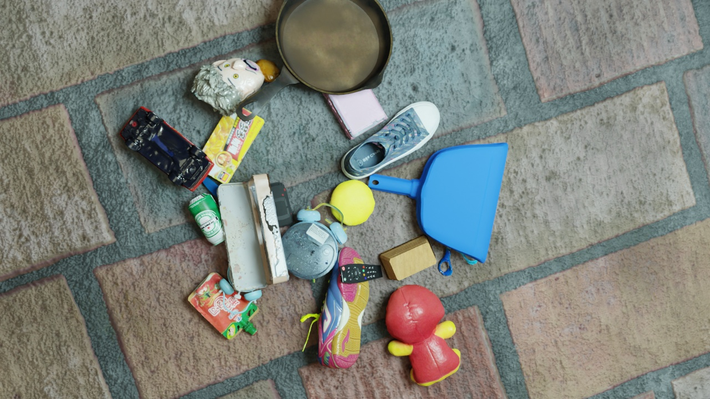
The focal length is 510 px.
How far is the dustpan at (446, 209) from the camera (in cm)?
104.0
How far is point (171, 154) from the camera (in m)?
0.965
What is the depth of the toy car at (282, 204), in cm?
103.6
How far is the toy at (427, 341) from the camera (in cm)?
105.5
